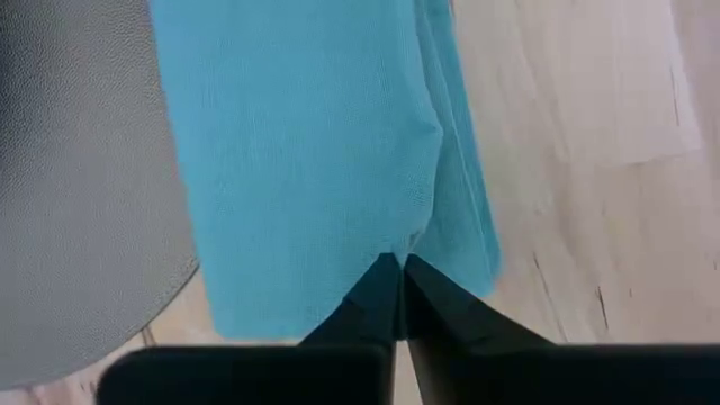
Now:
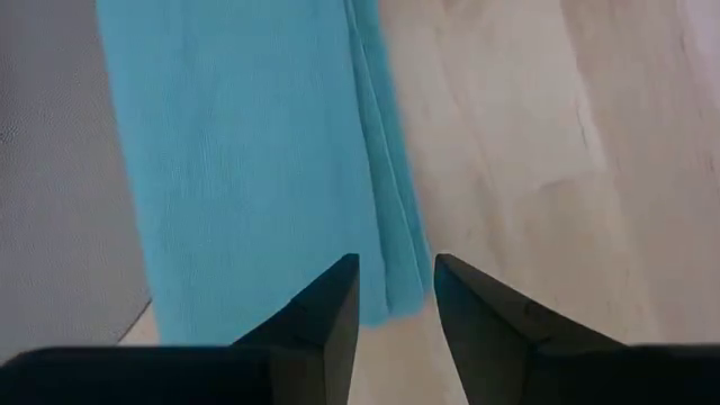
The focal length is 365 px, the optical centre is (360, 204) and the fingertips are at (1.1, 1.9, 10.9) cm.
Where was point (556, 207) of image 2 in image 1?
[641, 188]
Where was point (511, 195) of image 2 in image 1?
[591, 172]
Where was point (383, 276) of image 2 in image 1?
[446, 264]
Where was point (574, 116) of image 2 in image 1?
[668, 88]
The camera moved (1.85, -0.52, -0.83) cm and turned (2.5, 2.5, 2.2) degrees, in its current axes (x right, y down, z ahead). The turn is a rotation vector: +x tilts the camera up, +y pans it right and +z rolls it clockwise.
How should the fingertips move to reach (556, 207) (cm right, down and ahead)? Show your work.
In image 1: (641, 188)
Lens distortion: small
Without the rotation = (641, 188) rotated by (-2.5, -2.5, -2.2) degrees = (616, 194)
Disparity in x = 616 - 556 = 60 px
Pixels from centre = 616 - 360 = 256 px
Depth = (focal length * move right - pixels from centre * move ahead) / disparity = (365 * 1.85 - 256 * (-0.83)) / 60 = (675.25 - (-212.48)) / 60 = 887.73 / 60 = 14.8 cm
Right of the camera = (x - centre x) * depth / focal length = (556 - 360) * 14.8 / 365 = 7.9 cm
Down from the camera = (y - centre y) * depth / focal length = (207 - 204) * 14.8 / 365 = 0.1 cm
From the fingertips = (right, down, depth) - fingertips = (7.9, 0.1, 14.8) - (1.1, 1.9, 10.9) = (6.8, -1.8, 3.9) cm
Between the fingers? no
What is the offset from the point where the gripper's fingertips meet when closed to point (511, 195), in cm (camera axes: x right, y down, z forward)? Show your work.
In image 1: (591, 172)
Lens distortion: small
Without the rotation = (591, 172) rotated by (-2.5, -2.5, -2.2) degrees = (568, 180)
Disparity in x = 568 - 511 = 57 px
Pixels from centre = 568 - 360 = 208 px
Depth = (focal length * move right - pixels from centre * move ahead) / disparity = (365 * 1.85 - 208 * (-0.83)) / 57 = (675.25 - (-172.64)) / 57 = 847.89 / 57 = 14.9 cm
Right of the camera = (x - centre x) * depth / focal length = (511 - 360) * 14.9 / 365 = 6.2 cm
Down from the camera = (y - centre y) * depth / focal length = (195 - 204) * 14.9 / 365 = -0.4 cm
From the fingertips = (right, down, depth) - fingertips = (6.2, -0.4, 14.9) - (1.1, 1.9, 10.9) = (5.1, -2.3, 4.0) cm
Between the fingers? no
